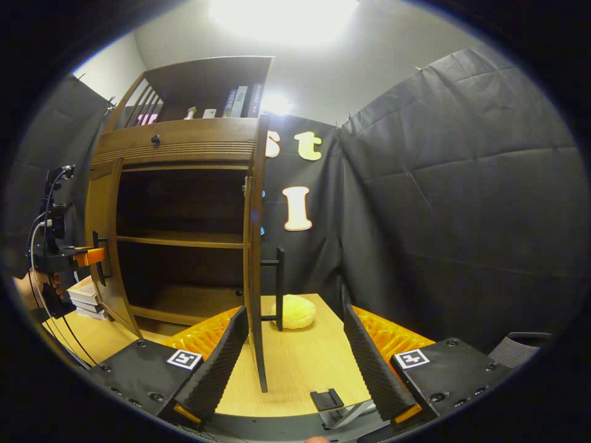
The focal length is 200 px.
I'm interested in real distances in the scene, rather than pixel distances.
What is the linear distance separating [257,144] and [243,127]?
341mm

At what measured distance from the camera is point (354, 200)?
1.17 meters

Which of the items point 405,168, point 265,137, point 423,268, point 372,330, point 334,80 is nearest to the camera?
point 372,330

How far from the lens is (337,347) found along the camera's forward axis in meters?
0.50

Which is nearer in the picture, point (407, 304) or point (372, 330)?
point (372, 330)

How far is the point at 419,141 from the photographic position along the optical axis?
62.9cm

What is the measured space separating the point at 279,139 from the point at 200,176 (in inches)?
37.50

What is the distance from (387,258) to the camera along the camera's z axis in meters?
0.87

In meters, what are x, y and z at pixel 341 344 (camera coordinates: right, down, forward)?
(0.152, 0.456, 0.515)

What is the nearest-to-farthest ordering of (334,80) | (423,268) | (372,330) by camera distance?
(372,330)
(423,268)
(334,80)

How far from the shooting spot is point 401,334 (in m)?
0.08

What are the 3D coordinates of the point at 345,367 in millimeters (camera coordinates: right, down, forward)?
(140, 461, 393)

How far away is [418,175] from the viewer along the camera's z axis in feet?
2.14

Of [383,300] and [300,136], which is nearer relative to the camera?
[383,300]

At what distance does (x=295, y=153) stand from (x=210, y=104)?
771 millimetres

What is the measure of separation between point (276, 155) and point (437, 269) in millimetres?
1234

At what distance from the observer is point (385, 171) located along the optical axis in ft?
2.84

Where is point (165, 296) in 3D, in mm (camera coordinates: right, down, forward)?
(-495, 319, 584)

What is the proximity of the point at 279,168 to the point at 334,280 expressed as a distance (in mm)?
937

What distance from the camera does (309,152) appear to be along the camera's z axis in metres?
1.39

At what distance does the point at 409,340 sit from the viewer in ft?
0.25

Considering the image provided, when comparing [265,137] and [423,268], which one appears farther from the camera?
[423,268]

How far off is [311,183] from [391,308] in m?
1.02
